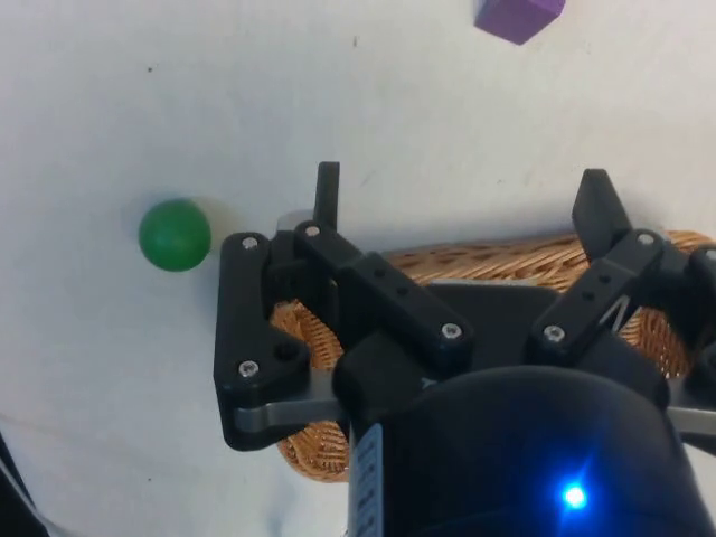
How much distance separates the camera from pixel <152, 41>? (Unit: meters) The depth is 0.365 meters.
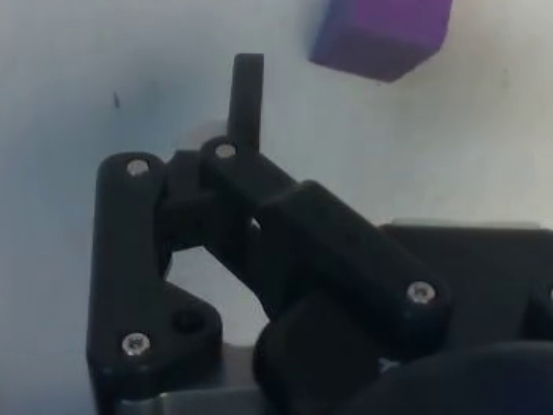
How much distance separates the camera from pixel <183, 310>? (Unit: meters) The depth is 0.147 meters.
